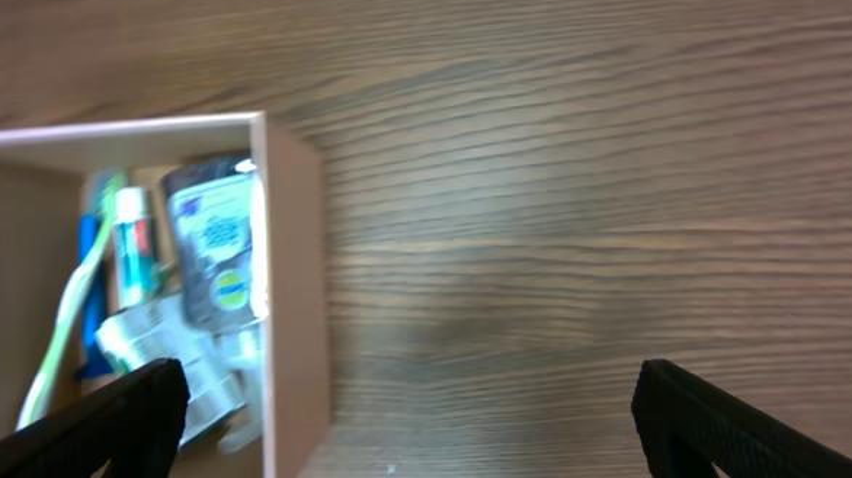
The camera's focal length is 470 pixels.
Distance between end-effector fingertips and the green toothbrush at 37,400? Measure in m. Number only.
0.301
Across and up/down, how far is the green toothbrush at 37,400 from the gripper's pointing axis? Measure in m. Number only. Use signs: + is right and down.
-0.223, 0.149
